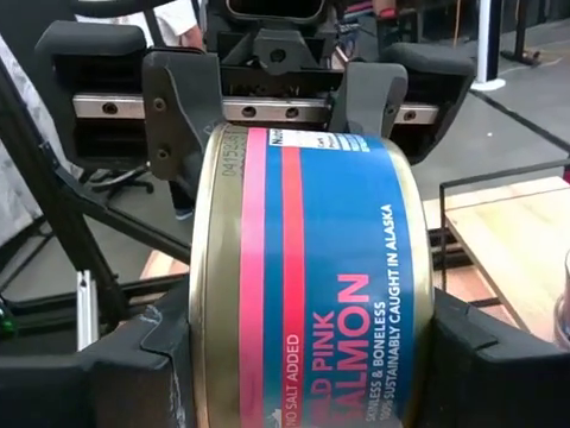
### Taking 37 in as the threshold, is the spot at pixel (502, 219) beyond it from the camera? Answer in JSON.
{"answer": false}

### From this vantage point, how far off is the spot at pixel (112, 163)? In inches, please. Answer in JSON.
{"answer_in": 7.0}

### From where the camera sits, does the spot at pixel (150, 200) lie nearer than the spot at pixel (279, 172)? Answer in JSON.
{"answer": false}

